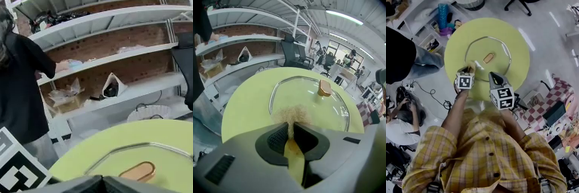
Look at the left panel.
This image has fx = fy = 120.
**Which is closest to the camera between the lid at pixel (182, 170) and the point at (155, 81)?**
The lid at pixel (182, 170).

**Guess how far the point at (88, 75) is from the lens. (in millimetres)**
Around 1864 millimetres.

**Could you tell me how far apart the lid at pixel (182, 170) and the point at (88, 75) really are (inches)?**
Around 69.0 inches.

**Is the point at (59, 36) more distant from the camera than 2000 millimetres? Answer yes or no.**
No.

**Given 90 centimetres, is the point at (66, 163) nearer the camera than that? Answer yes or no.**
Yes.

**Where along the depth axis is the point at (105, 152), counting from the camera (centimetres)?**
Around 36.7 centimetres.

